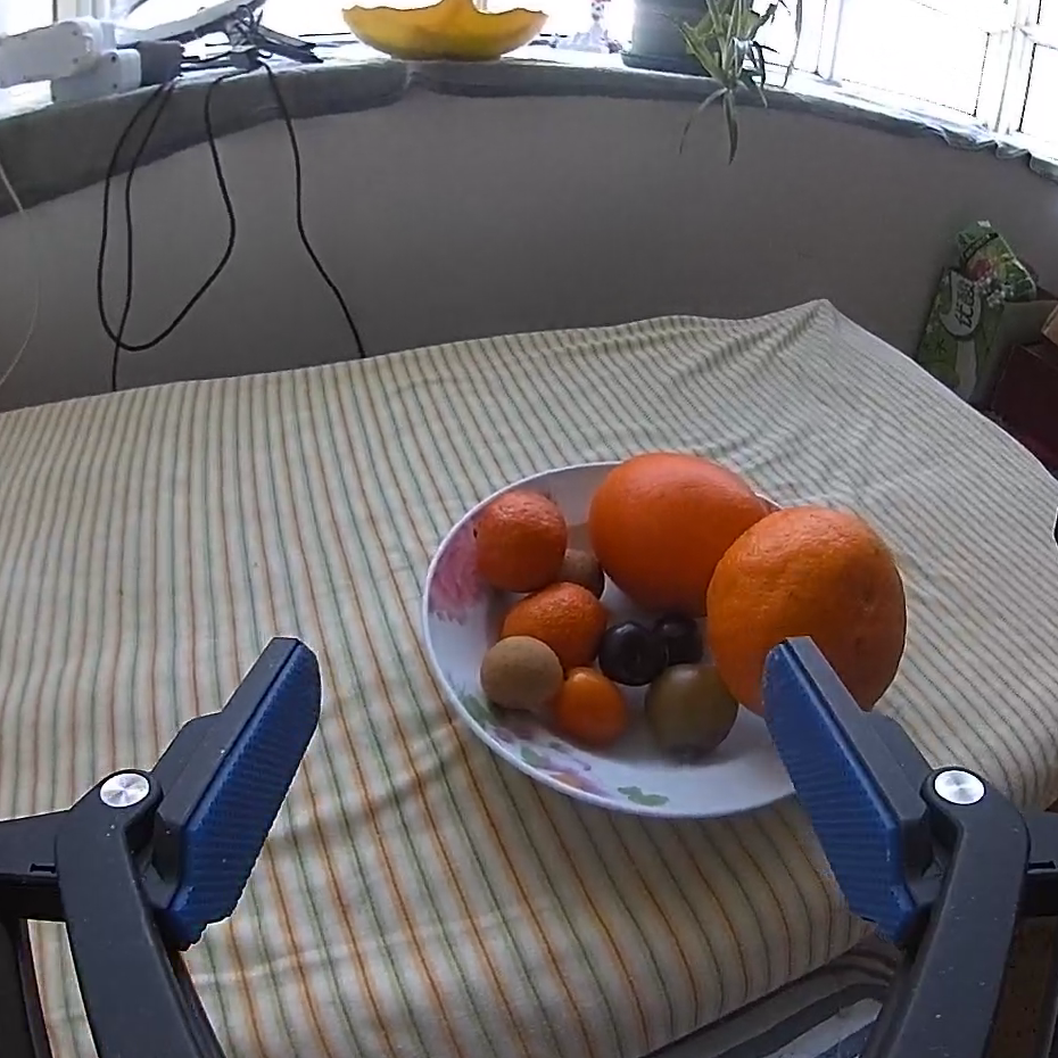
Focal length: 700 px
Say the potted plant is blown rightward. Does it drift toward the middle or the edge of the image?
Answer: the edge
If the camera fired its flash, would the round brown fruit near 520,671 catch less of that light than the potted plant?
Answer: no
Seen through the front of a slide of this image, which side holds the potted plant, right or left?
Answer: right
